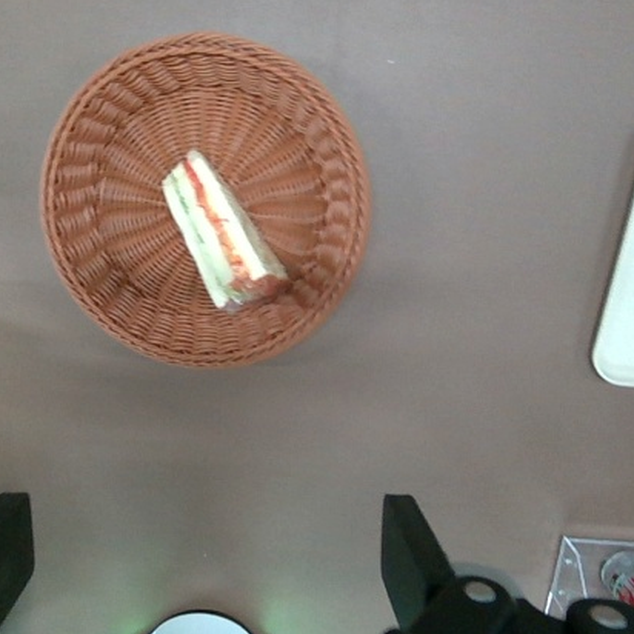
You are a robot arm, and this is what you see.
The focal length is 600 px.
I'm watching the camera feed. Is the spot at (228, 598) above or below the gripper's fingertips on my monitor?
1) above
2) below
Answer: 2) below
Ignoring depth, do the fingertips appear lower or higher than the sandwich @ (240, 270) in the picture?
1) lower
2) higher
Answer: 1) lower
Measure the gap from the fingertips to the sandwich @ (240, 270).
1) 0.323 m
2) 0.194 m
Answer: 1) 0.323 m
